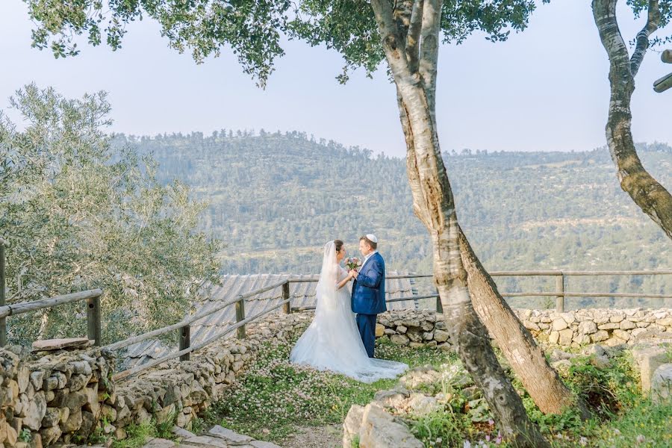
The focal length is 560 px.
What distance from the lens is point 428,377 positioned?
4.84 meters

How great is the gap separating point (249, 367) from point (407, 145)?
4.48 metres

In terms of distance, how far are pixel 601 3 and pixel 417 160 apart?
3.03 metres

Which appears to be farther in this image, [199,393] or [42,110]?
[42,110]

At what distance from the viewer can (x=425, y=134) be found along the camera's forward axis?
3.79m

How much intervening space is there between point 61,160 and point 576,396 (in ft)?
36.7

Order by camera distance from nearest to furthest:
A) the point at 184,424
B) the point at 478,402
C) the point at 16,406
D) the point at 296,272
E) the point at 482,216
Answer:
the point at 16,406 < the point at 478,402 < the point at 184,424 < the point at 296,272 < the point at 482,216

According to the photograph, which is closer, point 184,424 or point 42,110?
point 184,424

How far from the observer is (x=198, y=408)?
5.82 m

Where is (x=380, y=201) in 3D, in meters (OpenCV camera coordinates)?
(5.10, -2.53, 63.75)

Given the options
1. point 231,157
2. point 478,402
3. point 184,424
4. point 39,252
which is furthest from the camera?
point 231,157

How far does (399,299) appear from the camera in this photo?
10.3m

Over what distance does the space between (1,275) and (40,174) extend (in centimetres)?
592

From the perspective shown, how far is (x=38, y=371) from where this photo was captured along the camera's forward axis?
11.9 ft

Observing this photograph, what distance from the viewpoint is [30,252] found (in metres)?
8.29

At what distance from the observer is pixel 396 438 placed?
3.56 meters

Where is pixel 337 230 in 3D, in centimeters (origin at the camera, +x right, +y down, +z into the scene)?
(19, 63, 5547)

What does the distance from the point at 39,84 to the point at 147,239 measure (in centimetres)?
448

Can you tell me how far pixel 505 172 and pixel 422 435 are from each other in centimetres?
6490

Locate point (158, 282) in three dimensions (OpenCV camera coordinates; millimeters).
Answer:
(-3943, 1303, 12344)

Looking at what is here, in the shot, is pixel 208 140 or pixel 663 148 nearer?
pixel 663 148

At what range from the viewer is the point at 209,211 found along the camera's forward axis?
5612 centimetres

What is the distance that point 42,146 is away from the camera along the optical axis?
11266mm
